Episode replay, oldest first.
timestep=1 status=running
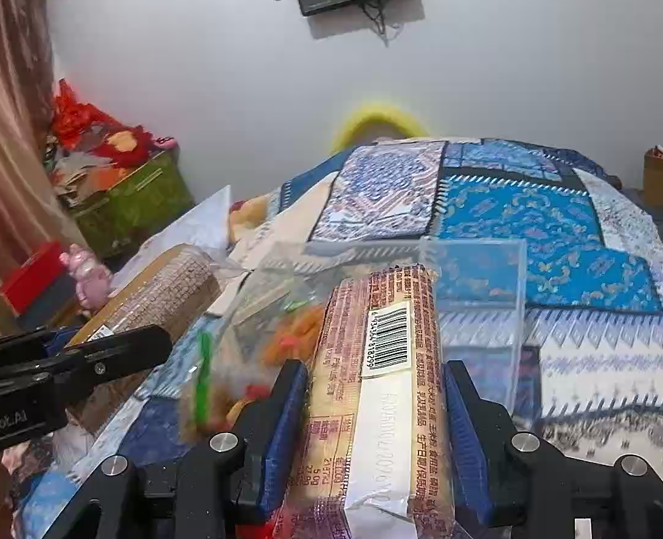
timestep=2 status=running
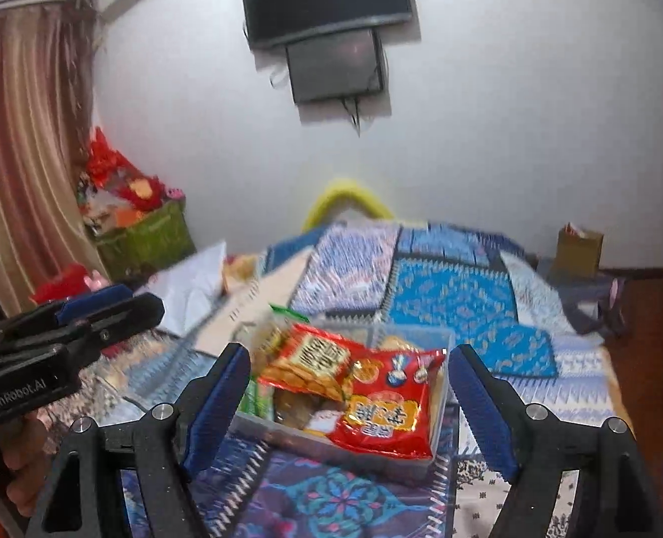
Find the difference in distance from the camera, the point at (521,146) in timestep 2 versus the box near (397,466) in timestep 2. About 33.9 inches further away.
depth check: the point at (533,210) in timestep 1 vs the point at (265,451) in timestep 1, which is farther Farther: the point at (533,210) in timestep 1
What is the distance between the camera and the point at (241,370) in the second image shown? I'd estimate 4.2 inches.
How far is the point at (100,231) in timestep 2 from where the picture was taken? It's about 52.6 inches away.
